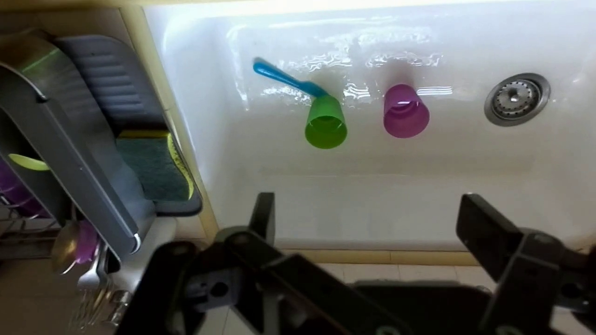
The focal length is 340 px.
Q: What gripper opening do I need for the purple cup at (x=405, y=113)? Use a full sentence.
A: Edge to edge, the purple cup at (x=405, y=113) spans 2.9in.
Q: How far is the grey tray from where the picture was taken? Use a full sentence.
A: In camera coordinates, the grey tray has a depth of 16.7in.
Q: what's the real distance the dish rack at (x=80, y=163) to the purple cup at (x=405, y=113)
Use a full sentence.
A: The estimated distance from the purple cup at (x=405, y=113) to the dish rack is 18.9in.
